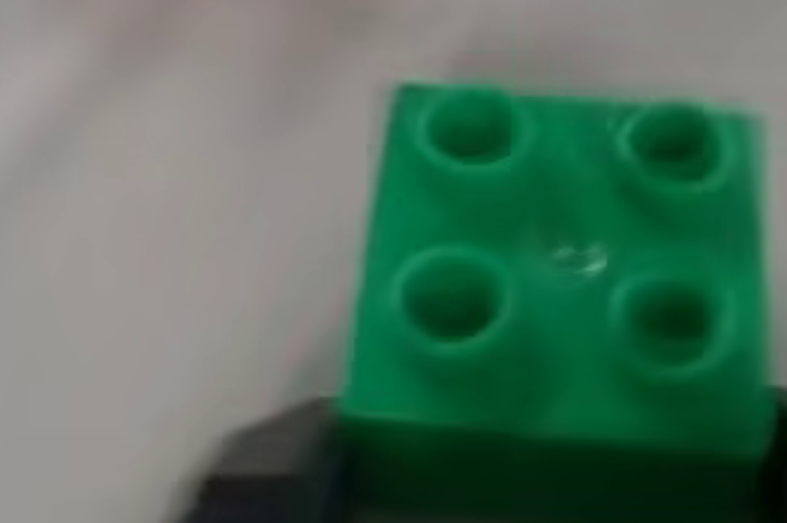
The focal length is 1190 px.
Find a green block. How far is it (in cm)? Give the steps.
Location: (563, 311)
Edges: (548, 517), (582, 98)
Size in the image = sqrt((582 - 548)**2 + (517 - 98)**2) = 420 px
True size ~ 3.3 cm
Depth = focal length * true size / size in the image = 1190 * 3.3 / 420 = 9.3 cm
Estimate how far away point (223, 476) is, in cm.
7.6
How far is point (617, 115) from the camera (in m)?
0.093
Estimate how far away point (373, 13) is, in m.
0.128
